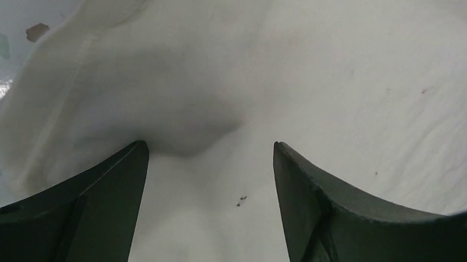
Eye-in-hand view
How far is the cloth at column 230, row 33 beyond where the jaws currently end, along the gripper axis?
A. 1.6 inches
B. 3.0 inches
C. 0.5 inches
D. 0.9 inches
A
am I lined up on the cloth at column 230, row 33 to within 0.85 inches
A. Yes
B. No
B
